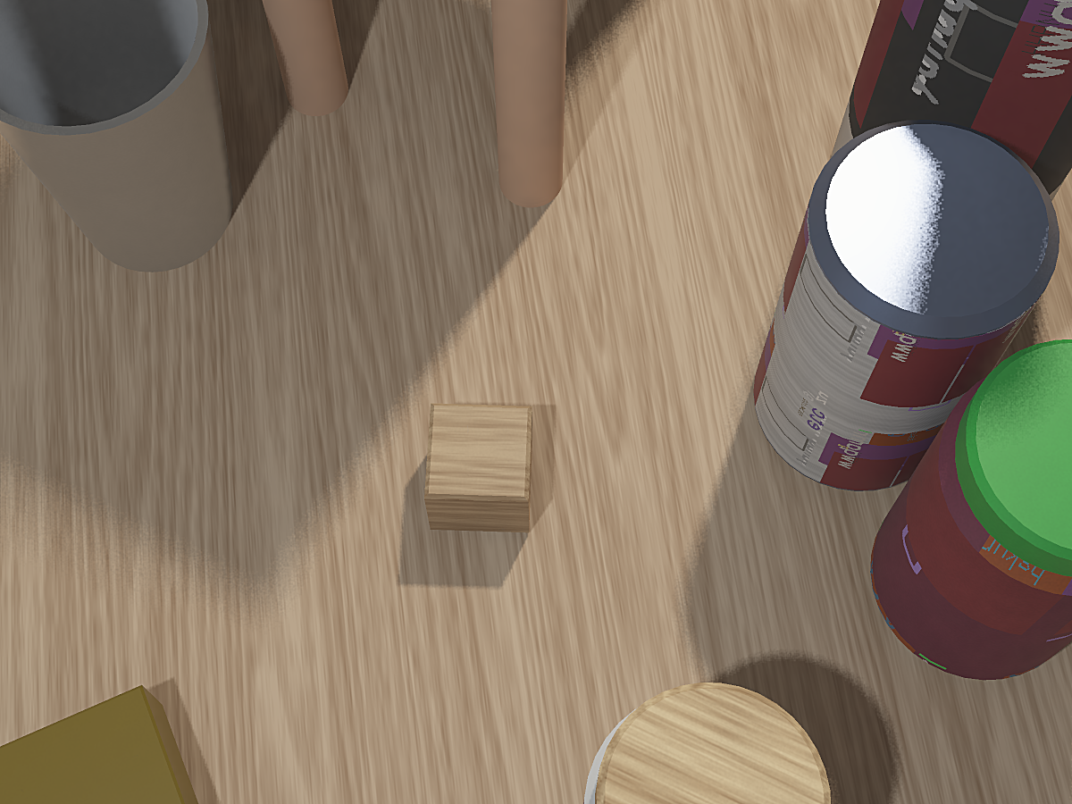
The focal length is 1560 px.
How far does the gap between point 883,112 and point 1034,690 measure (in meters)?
0.18

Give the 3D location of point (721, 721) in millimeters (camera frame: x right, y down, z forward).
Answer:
(45, 77, 378)

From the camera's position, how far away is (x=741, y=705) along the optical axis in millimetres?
379

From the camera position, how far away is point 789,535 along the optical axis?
0.50 m

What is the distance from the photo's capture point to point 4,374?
52.4 centimetres

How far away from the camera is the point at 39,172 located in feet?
1.56

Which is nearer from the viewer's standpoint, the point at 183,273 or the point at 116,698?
the point at 116,698

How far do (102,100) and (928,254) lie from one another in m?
0.29

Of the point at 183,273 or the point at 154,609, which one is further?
the point at 183,273

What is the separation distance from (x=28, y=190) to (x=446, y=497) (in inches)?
7.90

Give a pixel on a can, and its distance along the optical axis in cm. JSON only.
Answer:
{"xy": [900, 297], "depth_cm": 39.8}

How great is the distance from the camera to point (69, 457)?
0.51m

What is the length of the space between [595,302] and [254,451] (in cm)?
12.6

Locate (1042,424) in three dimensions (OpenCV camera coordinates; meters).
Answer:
(0.127, 0.006, 0.390)

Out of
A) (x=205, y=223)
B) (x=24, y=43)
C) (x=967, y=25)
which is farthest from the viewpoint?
(x=205, y=223)

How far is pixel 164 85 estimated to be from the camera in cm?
52.6

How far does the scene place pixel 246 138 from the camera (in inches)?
22.07

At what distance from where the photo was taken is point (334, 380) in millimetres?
523
